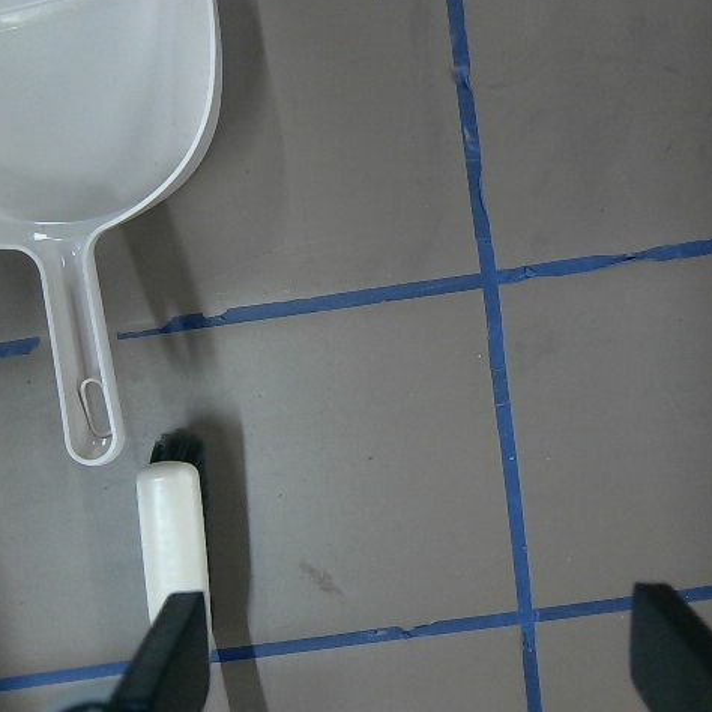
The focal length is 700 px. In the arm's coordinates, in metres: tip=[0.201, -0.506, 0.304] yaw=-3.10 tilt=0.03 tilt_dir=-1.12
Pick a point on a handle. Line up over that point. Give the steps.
Handle: at (93, 427)
Going straight down, the gripper lands at: (386, 397)
Error right in the picture ≈ -0.167 m
Error up in the picture ≈ -0.001 m
Picture right, in the arm's axes = (cos(yaw), sin(yaw)) = (cos(-3.10), sin(-3.10)) = (-0.999, -0.042)
Picture up, in the arm's axes = (-sin(yaw), cos(yaw)) = (0.042, -0.999)
Move = error right * picture right + error up * picture up = -0.167 * (-0.999, -0.042) + (-0.001) * (0.042, -0.999) = (0.167, 0.008) m
Goal = tip + move = (0.201, -0.506) + (0.167, 0.008) = (0.368, -0.498) m
Length of the move = sqrt(0.167^2 + 0.008^2) = 0.167 m
Lined up already (within 0.02 m)? 0.167 >= 0.02, so no
